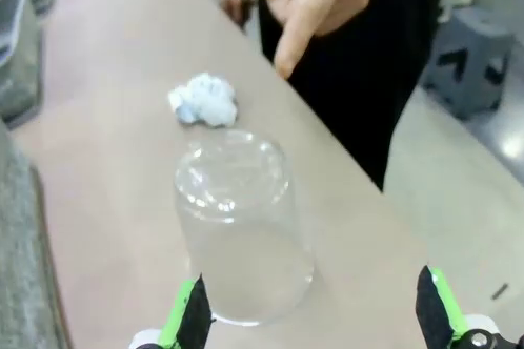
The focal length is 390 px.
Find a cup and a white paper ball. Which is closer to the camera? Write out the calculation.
Cup: pixel (239, 227), depth ≈ 17.2 cm
White paper ball: pixel (204, 97), depth ≈ 34.0 cm
Comparison: 17.2 < 34.0
Answer: cup
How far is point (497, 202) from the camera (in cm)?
142.9
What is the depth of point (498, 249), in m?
1.29
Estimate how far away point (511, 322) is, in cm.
110.1
